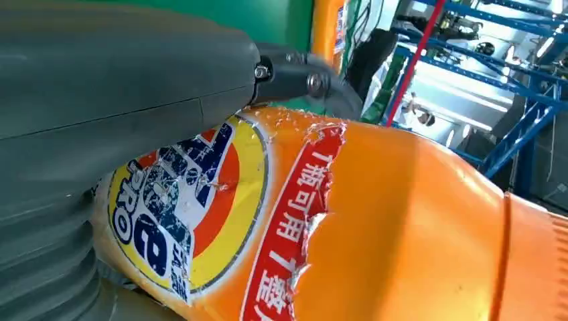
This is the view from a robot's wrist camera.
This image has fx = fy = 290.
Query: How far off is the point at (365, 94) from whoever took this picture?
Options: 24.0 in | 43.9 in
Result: 43.9 in
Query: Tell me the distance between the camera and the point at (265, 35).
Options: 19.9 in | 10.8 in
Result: 19.9 in
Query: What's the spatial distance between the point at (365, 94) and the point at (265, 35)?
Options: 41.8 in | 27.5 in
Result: 27.5 in
